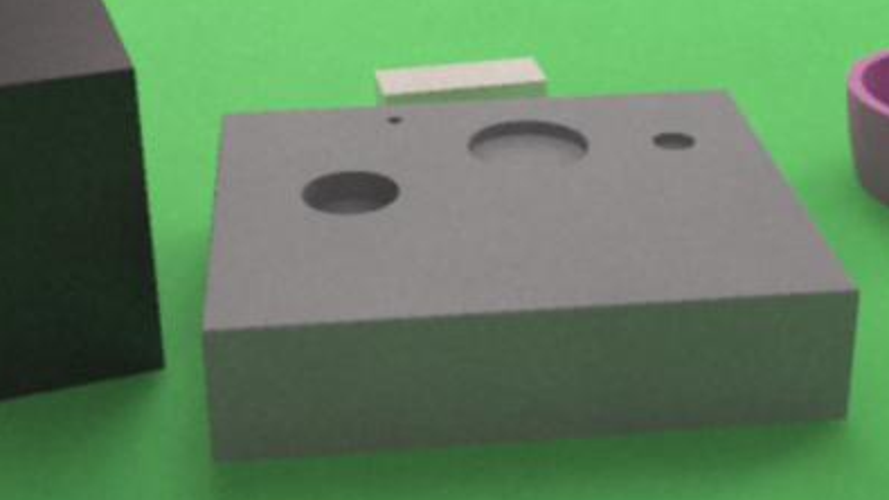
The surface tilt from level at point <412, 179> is 1 deg.
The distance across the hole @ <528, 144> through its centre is 31 mm.
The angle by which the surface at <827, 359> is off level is 90 deg.
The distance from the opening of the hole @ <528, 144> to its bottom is 4 mm.
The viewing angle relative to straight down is 62 deg.
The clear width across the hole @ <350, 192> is 24 mm.
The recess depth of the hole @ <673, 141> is 3 mm.
